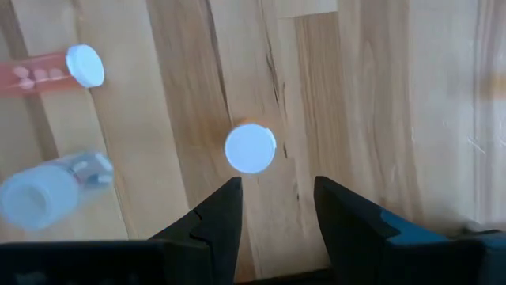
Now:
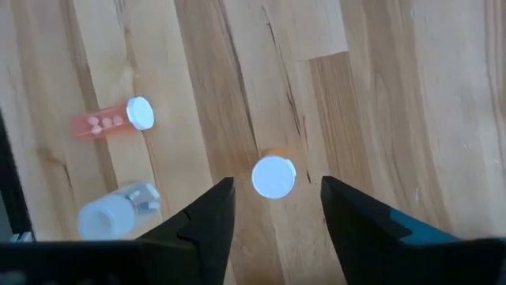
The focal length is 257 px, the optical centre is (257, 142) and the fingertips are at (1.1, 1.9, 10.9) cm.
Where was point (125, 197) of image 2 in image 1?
[67, 169]
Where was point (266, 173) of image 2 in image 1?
[241, 145]
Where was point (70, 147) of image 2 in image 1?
out of view
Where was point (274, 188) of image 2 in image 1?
[250, 162]
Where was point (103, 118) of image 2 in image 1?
[34, 69]
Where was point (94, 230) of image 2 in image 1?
[22, 210]
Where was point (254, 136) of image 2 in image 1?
[227, 103]
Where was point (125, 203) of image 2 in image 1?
[66, 177]
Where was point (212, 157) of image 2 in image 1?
[176, 125]
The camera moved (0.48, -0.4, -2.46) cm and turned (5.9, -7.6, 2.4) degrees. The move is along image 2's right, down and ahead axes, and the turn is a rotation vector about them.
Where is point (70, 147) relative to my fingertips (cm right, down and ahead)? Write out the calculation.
In image 1: out of view, so can't triangulate
Estimated depth ≈ 23.4 cm
Right of the camera ≈ -17.3 cm
Down from the camera ≈ 0.4 cm
From the fingertips = (right, down, depth) - fingertips = (-17.3, 0.4, 23.4) - (1.1, 1.9, 10.9) = (-18.4, -1.5, 12.5) cm
Is that point where the fingertips would close? no
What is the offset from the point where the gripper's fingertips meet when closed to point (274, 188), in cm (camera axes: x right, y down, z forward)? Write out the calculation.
In image 1: (250, 162)
Lens distortion: small
Corrected for the turn = (250, 162) rotated by (-5.9, 7.6, -2.4) degrees = (286, 189)
Disparity in x = 286 - 274 = 12 px
Pixels from centre = 286 - 257 = 29 px
Depth = (focal length * move right - pixels from centre * move ahead) / disparity = (257 * 0.48 - 29 * (-2.46)) / 12 = (123.36 - (-71.34)) / 12 = 194.7 / 12 = 16.2 cm
Right of the camera = (x - centre x) * depth / focal length = (274 - 257) * 16.2 / 257 = 1.1 cm
Down from the camera = (y - centre y) * depth / focal length = (188 - 142) * 16.2 / 257 = 2.9 cm
From the fingertips = (right, down, depth) - fingertips = (1.1, 2.9, 16.2) - (1.1, 1.9, 10.9) = (0.0, 1.0, 5.3) cm
Is that point where the fingertips would close? no
